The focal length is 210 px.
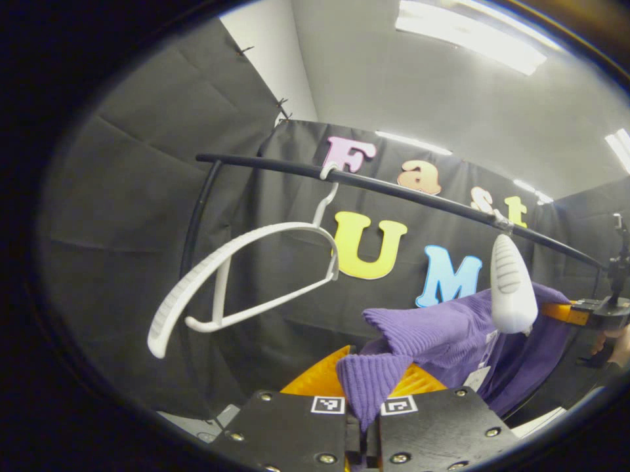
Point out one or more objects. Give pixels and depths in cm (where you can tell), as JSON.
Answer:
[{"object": "purple knit garment", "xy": [454, 334]}, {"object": "black rail", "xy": [395, 190], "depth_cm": 26.7}, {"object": "empty white hanger", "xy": [238, 275]}]

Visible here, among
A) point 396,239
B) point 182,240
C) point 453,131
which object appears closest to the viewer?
point 182,240

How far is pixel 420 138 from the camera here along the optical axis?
2.206 meters

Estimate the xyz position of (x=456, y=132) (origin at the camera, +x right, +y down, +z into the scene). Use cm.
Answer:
(161.8, -146.1, 180.7)

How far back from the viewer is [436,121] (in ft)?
5.920

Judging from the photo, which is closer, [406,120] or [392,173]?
[392,173]

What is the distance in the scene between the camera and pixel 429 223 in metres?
0.918

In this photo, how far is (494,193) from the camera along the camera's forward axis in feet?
2.964

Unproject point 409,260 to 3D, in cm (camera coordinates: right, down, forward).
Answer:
(43.0, 13.0, 88.8)

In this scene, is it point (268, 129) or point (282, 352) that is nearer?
point (282, 352)

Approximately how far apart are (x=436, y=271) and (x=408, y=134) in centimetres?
226.5

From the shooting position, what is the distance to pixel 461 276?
829 mm

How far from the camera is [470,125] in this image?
1.577m

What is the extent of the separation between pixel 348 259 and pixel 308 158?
24.99 inches

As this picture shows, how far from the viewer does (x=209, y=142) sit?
744 millimetres

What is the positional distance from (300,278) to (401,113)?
2360 millimetres

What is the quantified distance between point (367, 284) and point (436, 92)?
223.3cm

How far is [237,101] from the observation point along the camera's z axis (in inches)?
30.98
